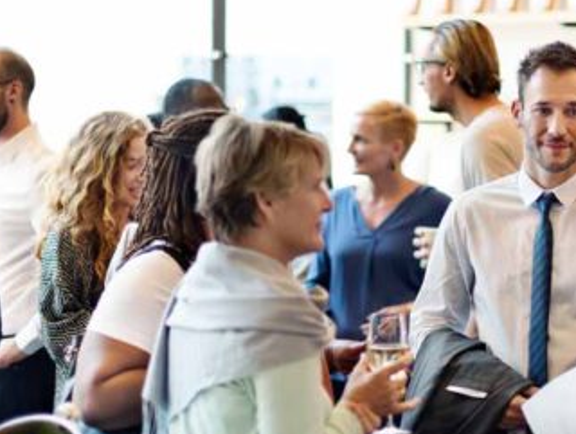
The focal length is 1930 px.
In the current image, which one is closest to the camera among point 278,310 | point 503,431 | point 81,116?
point 278,310

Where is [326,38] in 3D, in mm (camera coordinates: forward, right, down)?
(9705, 194, -892)

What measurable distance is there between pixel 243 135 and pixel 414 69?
6.70m

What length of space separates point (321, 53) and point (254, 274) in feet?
22.5

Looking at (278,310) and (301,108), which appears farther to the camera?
(301,108)

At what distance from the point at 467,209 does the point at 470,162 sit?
1.50m

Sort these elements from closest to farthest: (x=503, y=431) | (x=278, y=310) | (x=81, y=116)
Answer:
1. (x=278, y=310)
2. (x=503, y=431)
3. (x=81, y=116)

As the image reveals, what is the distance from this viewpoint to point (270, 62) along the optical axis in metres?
9.31

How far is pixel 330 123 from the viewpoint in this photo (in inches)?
387

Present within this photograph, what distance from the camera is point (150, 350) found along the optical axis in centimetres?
339

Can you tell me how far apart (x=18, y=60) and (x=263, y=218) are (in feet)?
9.49

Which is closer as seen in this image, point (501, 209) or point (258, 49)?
point (501, 209)

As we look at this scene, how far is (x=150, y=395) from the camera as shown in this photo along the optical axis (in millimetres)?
3038

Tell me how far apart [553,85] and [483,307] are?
439 mm

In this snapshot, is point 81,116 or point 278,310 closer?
point 278,310

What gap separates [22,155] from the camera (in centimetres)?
555

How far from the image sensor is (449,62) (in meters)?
5.34

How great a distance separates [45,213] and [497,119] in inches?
51.1

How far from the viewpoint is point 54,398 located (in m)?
5.15

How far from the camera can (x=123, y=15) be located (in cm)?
868

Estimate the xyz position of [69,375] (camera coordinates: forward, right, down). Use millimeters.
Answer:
(4504, -511, 370)

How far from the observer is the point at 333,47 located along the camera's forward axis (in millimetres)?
9766

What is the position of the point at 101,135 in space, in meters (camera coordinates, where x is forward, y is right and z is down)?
(4.62, -0.44, -0.19)
